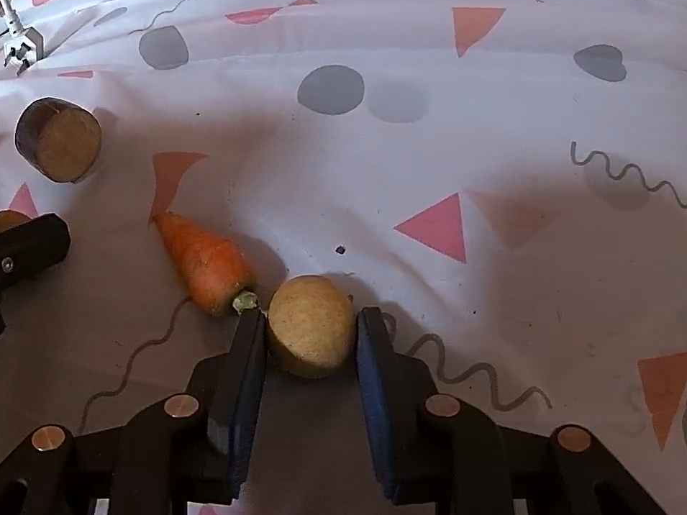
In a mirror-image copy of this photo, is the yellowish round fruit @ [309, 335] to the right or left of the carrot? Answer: Left
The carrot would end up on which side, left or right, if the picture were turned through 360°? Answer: Left
